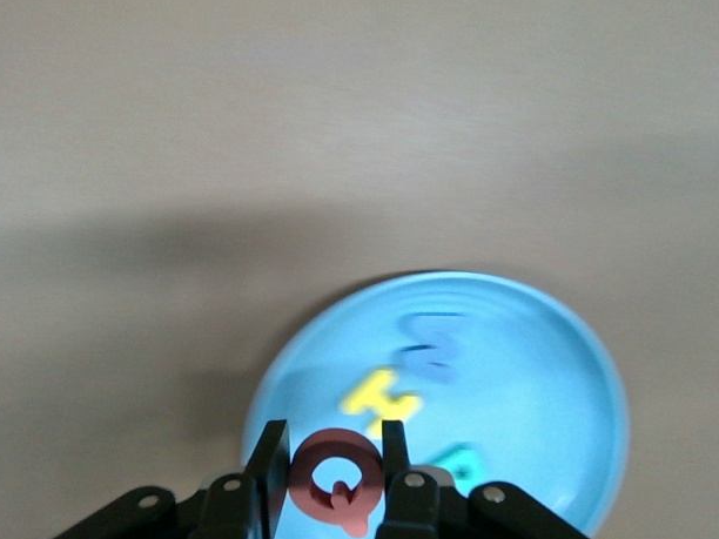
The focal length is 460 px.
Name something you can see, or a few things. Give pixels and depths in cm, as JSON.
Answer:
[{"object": "blue plate", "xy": [550, 382], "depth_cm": 24.9}]

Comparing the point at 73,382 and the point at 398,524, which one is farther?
the point at 73,382

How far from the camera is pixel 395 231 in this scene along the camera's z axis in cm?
23.5

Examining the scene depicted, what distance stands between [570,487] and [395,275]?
0.518 ft

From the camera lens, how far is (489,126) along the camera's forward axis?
231 millimetres

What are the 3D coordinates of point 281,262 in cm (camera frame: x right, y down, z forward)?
(-4.0, -0.4, 23.3)

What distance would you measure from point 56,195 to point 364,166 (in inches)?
5.89

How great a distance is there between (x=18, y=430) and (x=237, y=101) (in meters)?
0.204

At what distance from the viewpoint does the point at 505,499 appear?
104 millimetres

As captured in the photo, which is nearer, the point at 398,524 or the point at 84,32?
the point at 398,524

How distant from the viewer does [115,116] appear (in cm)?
21.6

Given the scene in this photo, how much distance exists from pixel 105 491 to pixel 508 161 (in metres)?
0.279

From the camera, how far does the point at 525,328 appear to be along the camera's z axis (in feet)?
0.789

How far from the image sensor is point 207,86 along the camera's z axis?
0.217m

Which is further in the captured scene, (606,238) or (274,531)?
(606,238)

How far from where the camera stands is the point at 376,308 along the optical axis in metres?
0.233

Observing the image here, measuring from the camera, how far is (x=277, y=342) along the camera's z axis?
9.42 inches

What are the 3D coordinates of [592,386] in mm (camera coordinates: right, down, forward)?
(126, 63, 241)
